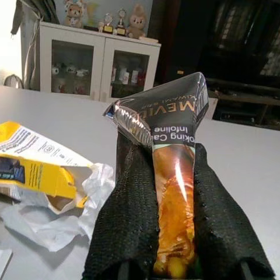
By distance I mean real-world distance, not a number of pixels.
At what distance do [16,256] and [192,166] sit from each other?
8.72 inches

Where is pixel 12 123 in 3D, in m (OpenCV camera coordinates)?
(-0.196, -0.025, 0.366)

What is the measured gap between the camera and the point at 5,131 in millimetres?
351

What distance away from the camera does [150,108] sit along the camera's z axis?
92 millimetres

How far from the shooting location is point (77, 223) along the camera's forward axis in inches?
9.64

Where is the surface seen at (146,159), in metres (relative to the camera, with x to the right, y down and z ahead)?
(0.002, 0.007, 0.080)

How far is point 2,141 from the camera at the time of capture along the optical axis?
336mm

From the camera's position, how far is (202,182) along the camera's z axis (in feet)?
0.223

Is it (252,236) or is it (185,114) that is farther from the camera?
(185,114)

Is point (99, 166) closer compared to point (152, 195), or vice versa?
point (152, 195)

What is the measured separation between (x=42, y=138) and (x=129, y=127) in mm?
290

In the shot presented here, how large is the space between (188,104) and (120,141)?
0.117 feet

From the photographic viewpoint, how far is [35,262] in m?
0.220

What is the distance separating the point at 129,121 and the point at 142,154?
0.061ft

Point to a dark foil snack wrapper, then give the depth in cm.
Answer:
(172,175), 6.8 cm

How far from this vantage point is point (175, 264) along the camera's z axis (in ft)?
0.192

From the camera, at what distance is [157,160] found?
73 mm

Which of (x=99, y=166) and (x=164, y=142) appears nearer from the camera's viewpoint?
(x=164, y=142)
